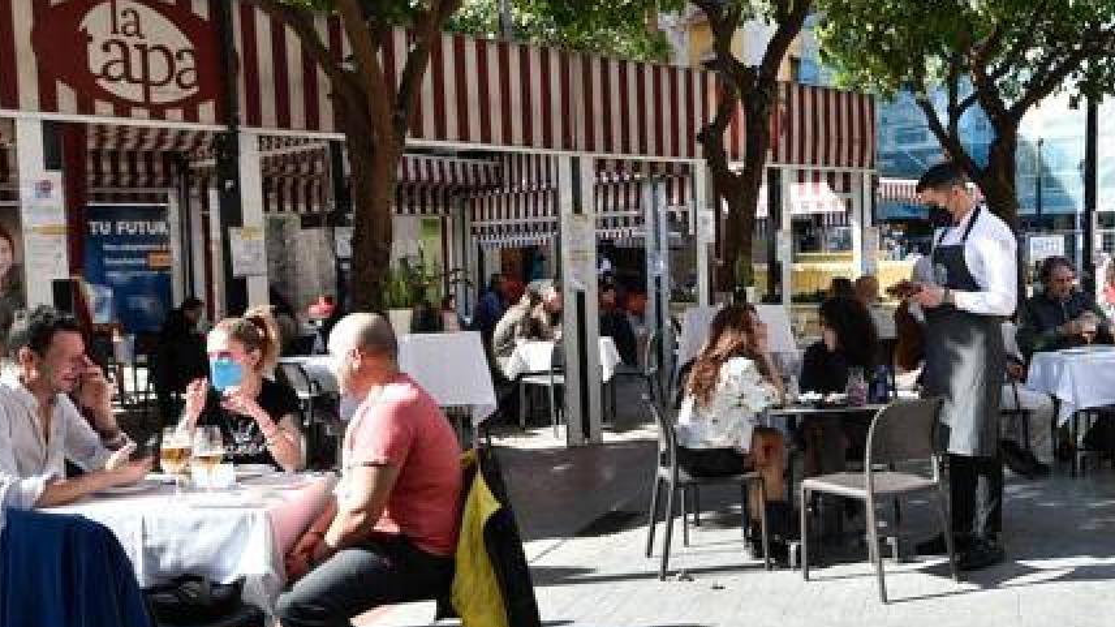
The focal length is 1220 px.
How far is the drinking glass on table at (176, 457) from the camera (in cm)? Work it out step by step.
Opposite edges: (184, 427), (179, 488)
Physical size: about 20.5 cm
Size in pixels = sqrt((184 - 179)^2 + (488 - 427)^2) = 61 px
Depth = focal length * physical size / size in pixels = 1220 * 20.5 / 61 = 410.0 cm
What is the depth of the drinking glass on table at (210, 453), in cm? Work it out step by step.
Opposite edges: (208, 426), (208, 487)
Physical size: about 20.7 cm
Size in pixels = 487 - 426 = 61 px
Depth = focal length * physical size / size in pixels = 1220 * 20.7 / 61 = 414.0 cm
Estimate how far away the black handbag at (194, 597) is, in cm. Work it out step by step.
Opposite edges: (147, 606), (242, 590)
Physical size: about 29.8 cm
Size in pixels = sqrt((242 - 147)^2 + (606 - 590)^2) = 96 px
Depth = focal length * physical size / size in pixels = 1220 * 29.8 / 96 = 378.7 cm
